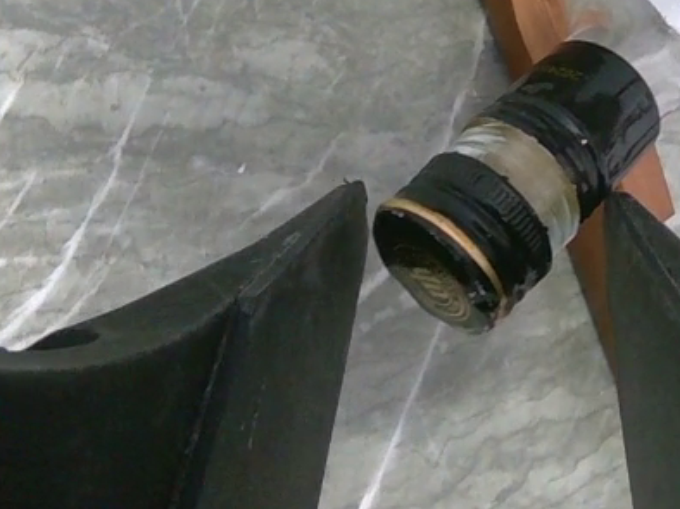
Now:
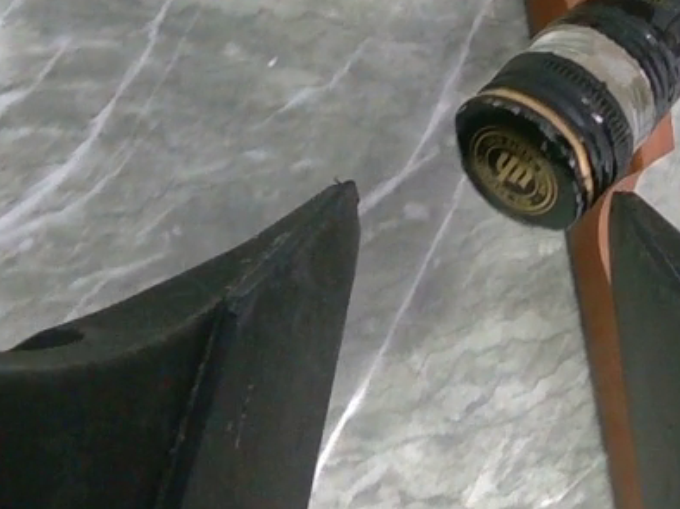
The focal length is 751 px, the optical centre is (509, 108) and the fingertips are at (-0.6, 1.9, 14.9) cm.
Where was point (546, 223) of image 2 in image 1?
[474, 320]
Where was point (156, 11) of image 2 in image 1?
[118, 135]
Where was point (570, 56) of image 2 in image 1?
[476, 153]
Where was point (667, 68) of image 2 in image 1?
[591, 152]
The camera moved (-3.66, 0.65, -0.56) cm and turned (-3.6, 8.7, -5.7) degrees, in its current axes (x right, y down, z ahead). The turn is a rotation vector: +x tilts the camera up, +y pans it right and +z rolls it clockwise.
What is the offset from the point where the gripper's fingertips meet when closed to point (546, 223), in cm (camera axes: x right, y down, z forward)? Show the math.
Match in image 1: (474, 320)
Lens distortion: small
Without the rotation = (474, 320) rotated by (3.6, -8.7, 5.7) degrees = (341, 263)
Shift in x = 341 − 546 = -205 px
Pixels from centre = 341 − 509 = -168 px
Depth = (focal length × move right − pixels from centre × move ahead) ÷ shift = (751 × (-3.66) − (-168) × (-0.56)) ÷ (-205) = (-2748.66 − 94.08) ÷ (-205) = -2842.74 ÷ (-205) = 13.9 cm
Right of the camera = (x − centre x) × depth ÷ focal length = (546 − 509) × 13.9 ÷ 751 = 0.7 cm
Down from the camera = (y − centre y) × depth ÷ focal length = (223 − 108) × 13.9 ÷ 751 = 2.1 cm
Offset = (right, down, depth) − fingertips = (0.7, 2.1, 13.9) − (-0.6, 1.9, 14.9) = (1.3, 0.2, -1.0) cm
Between the fingers? yes
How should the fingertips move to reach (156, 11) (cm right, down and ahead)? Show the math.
Match in image 1: (118, 135)
Lens distortion: small
Without the rotation = (118, 135) rotated by (3.6, -8.7, 5.7) degrees = (-40, 39)
Shift in x = -40 − 156 = -196 px
Pixels from centre = -40 − 509 = -549 px
Depth = (focal length × move right − pixels from centre × move ahead) ÷ shift = (751 × (-3.66) − (-549) × (-0.56)) ÷ (-196) = (-2748.66 − 307.44) ÷ (-196) = -3056.1 ÷ (-196) = 15.6 cm
Right of the camera = (x − centre x) × depth ÷ focal length = (156 − 509) × 15.6 ÷ 751 = -7.3 cm
Down from the camera = (y − centre y) × depth ÷ focal length = (11 − 108) × 15.6 ÷ 751 = -2.0 cm
Offset = (right, down, depth) − fingertips = (-7.3, -2.0, 15.6) − (-0.6, 1.9, 14.9) = (-6.7, -3.9, 0.7) cm
Between the fingers? no
